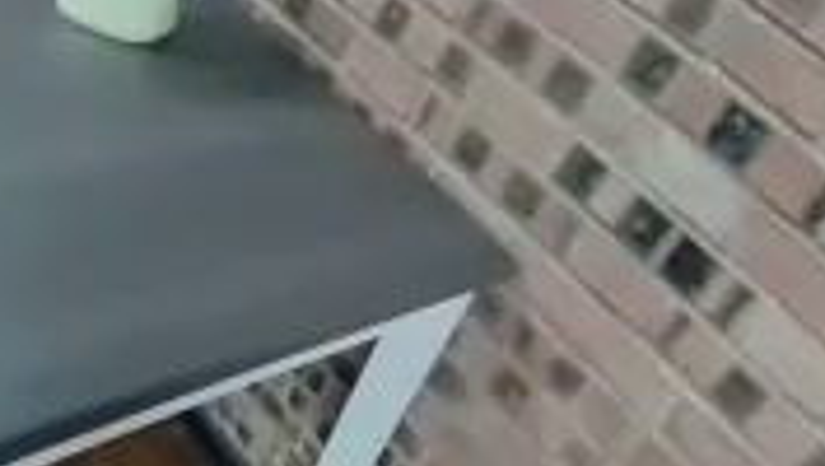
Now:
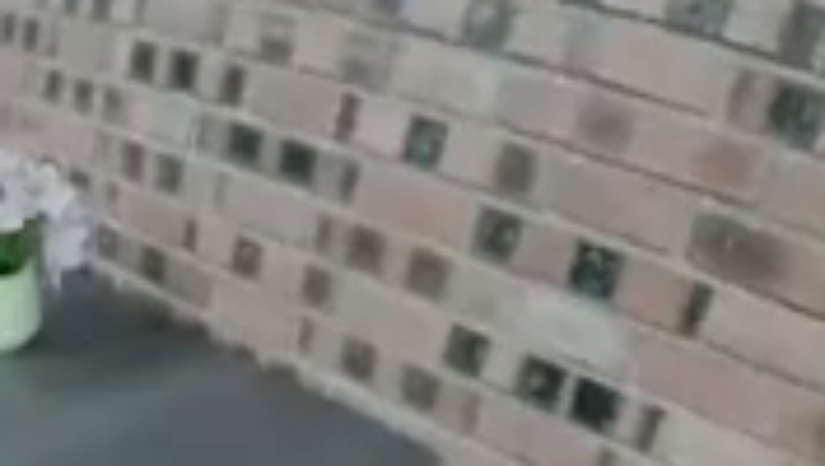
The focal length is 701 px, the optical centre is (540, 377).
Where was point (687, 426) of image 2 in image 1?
[771, 318]
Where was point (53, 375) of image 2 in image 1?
[172, 79]
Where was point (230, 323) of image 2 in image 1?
[357, 79]
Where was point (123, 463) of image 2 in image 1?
[218, 179]
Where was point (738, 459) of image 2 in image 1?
[809, 368]
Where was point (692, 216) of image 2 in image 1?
out of view
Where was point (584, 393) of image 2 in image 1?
[682, 252]
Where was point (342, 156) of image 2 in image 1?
out of view
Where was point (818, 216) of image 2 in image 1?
out of view
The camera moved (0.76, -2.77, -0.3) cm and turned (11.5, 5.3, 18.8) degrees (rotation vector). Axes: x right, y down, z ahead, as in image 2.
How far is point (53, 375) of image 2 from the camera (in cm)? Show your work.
Same point in image 1: (172, 79)
Lens distortion: too large to triangulate
Estimated depth: about 63.7 cm
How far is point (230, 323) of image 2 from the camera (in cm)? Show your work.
Same point in image 1: (357, 79)
Lens distortion: too large to triangulate
Estimated depth: about 79.6 cm
